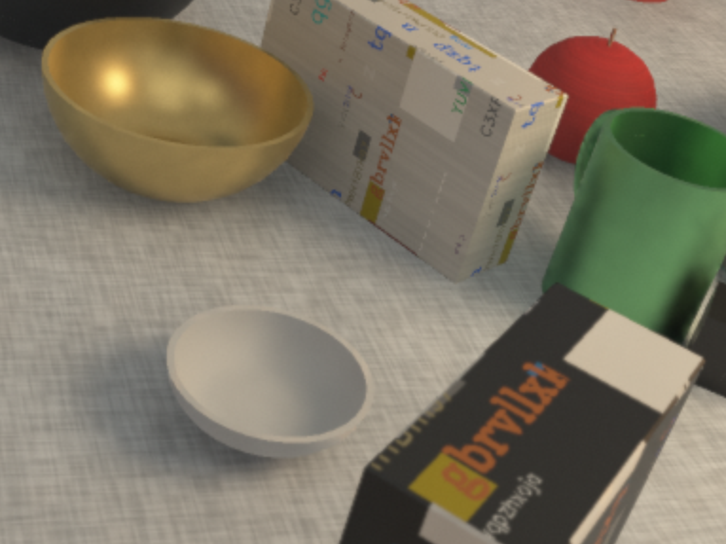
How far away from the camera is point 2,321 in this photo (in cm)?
52.8

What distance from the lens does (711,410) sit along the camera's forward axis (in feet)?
1.969

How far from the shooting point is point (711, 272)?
0.610 metres

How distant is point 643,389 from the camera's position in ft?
0.972

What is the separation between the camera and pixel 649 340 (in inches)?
12.34

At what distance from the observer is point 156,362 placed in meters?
0.530

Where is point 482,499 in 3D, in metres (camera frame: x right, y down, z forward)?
(0.022, 0.043, 0.253)

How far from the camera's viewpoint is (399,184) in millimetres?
639

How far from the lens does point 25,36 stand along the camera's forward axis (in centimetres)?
69.5

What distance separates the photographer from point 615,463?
0.272 m

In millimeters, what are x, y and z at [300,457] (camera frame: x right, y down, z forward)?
(-24, 70, 506)
